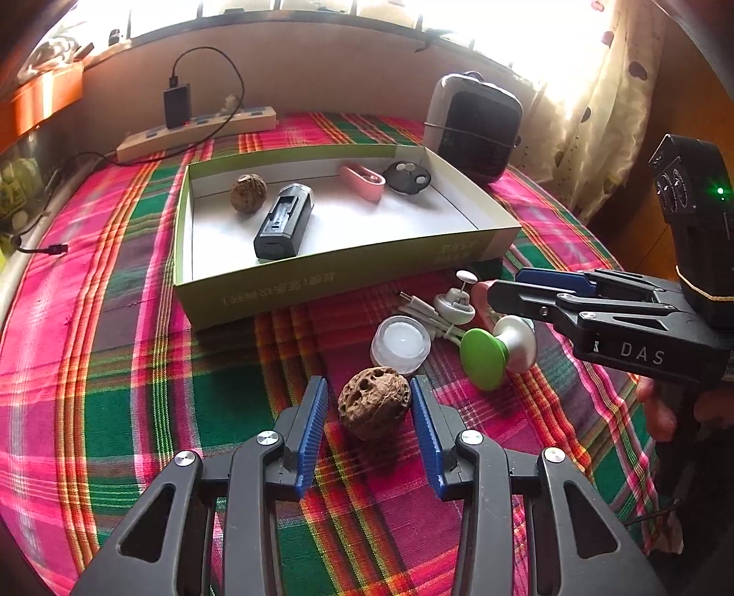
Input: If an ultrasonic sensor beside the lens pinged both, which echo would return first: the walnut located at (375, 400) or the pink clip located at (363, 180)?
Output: the walnut
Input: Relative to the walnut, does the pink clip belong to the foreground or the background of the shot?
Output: the background
